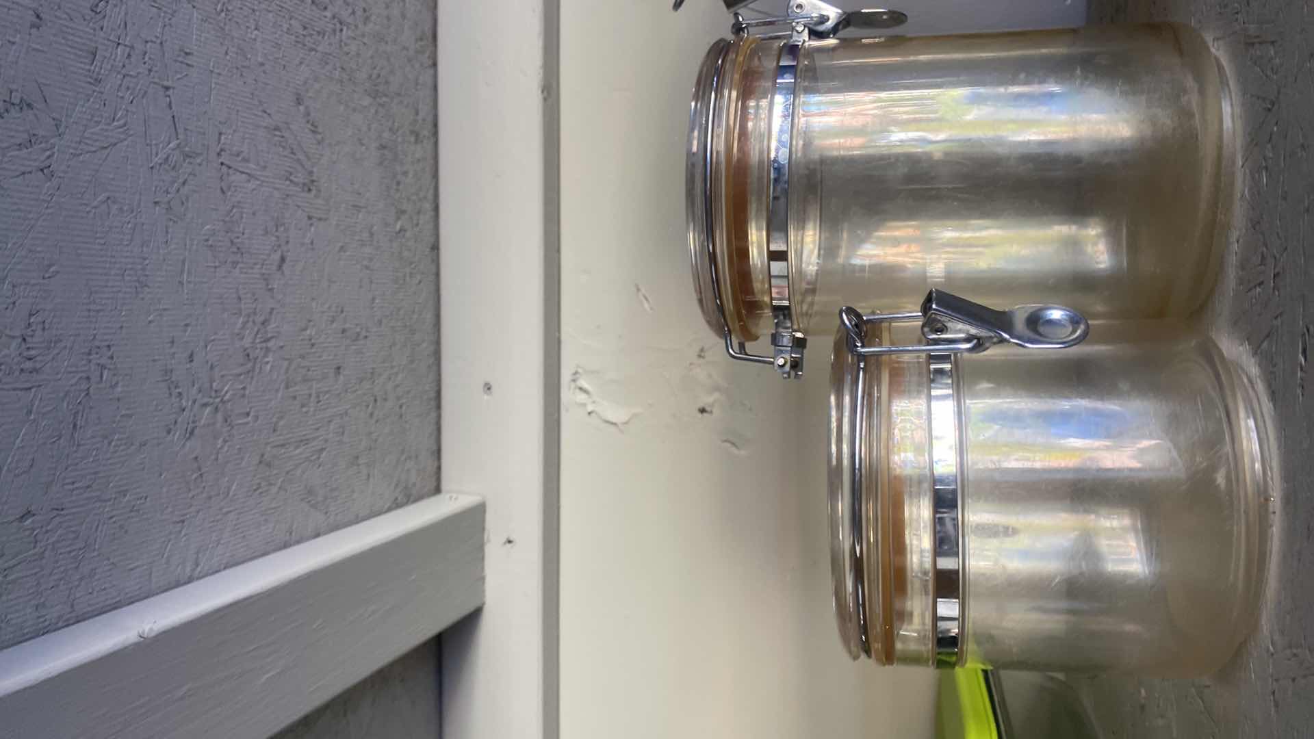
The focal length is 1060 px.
Operator: To grasp the metal clasp lever at pixel column 971, row 326, what opening width is needed, in mm?
Robot: 15 millimeters
Operator: Is the glass jar lid at pixel column 703, row 180 bigger than the metal clasp lever at pixel column 971, row 326, or the other way around?
Options: the glass jar lid | the metal clasp lever
Robot: the glass jar lid
Operator: I need the length of the glass jar at pixel column 955, row 174.
Options: 178 millimeters | 40 millimeters | 85 millimeters
Robot: 178 millimeters
Operator: Q: distance between the glass jar lid at pixel column 703, row 180 and the glass jar at pixel column 955, row 174?
Options: 131 millimeters | 208 millimeters | 82 millimeters
Robot: 82 millimeters
Operator: Please report the distance between the lens and the glass jar lid at pixel column 703, row 180.
Options: 2944 millimeters | 722 millimeters | 357 millimeters | 1457 millimeters
Robot: 357 millimeters
